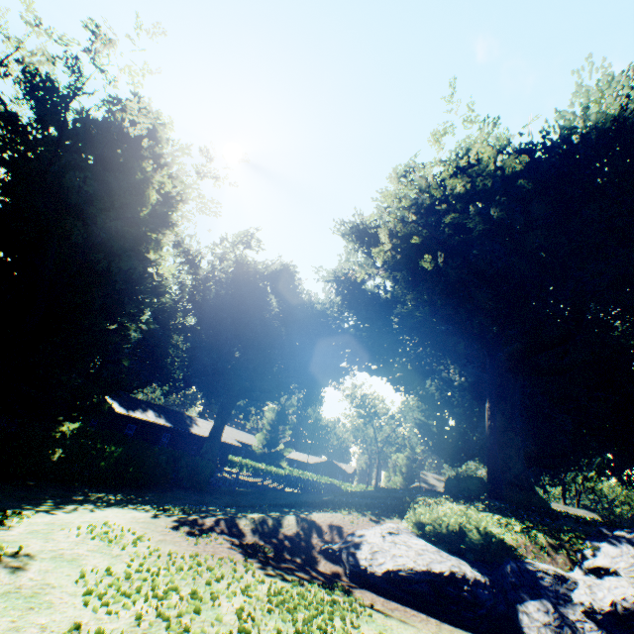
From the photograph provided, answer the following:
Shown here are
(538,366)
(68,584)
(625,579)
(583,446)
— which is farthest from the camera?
(583,446)

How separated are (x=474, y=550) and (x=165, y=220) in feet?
87.3

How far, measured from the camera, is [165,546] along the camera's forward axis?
7125 millimetres

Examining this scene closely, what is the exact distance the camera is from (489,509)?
12.7 metres

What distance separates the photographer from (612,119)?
1761 cm

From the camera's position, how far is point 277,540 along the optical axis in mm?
9523

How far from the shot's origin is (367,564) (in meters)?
8.31

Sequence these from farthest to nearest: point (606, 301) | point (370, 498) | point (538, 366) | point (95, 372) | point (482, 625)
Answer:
1. point (538, 366)
2. point (606, 301)
3. point (95, 372)
4. point (370, 498)
5. point (482, 625)

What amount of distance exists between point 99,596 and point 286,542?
6144mm

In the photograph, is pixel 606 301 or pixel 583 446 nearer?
pixel 606 301

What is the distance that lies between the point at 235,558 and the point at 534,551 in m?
8.87

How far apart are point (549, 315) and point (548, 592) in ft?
62.7

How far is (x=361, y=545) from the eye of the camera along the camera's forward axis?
9.04 metres

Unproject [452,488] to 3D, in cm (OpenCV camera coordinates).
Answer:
(796, 1012, 1867)

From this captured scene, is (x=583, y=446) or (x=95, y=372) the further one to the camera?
(x=583, y=446)

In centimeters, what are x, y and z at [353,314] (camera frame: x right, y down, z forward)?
(410, -28, 3594)

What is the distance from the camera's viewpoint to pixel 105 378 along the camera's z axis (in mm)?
20359

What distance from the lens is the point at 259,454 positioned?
65438mm

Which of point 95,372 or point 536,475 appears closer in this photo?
point 95,372

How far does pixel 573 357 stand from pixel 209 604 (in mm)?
30711

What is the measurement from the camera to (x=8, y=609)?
3.76 metres

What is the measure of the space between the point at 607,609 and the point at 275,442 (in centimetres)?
6488

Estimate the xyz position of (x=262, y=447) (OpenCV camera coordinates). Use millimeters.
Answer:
(-11946, 28303, 68875)
